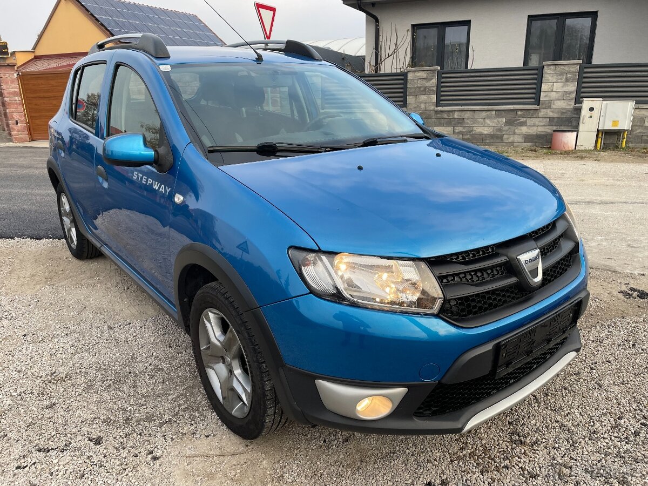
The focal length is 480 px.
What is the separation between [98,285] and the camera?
158 inches

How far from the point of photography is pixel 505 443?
2193 mm

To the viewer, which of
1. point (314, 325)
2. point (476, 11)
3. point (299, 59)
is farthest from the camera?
point (476, 11)

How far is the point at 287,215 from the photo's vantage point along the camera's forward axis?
1836mm

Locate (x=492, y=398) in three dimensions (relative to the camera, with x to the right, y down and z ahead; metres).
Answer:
(0.66, 0.61, 1.89)

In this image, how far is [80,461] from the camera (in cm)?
215

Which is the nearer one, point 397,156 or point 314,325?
point 314,325

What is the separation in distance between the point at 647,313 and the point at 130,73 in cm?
371

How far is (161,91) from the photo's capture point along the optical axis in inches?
101

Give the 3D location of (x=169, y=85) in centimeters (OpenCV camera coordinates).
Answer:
(-83, -85, 260)

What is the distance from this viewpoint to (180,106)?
250 cm

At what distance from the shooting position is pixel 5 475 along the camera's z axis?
2.08m

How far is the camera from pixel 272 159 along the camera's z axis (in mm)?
2357

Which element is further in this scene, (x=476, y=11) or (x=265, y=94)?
(x=476, y=11)

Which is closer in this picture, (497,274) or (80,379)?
(497,274)

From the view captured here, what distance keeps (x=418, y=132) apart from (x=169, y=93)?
1532 millimetres

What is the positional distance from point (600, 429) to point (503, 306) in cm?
97

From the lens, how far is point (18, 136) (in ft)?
51.3

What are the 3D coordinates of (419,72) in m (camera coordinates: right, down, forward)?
(2.26, -4.05, 11.50)

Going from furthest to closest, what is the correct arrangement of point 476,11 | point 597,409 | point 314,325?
point 476,11 > point 597,409 > point 314,325

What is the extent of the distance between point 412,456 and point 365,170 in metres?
1.31

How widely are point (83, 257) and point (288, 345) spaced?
344 cm

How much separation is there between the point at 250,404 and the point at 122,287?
2.37 m
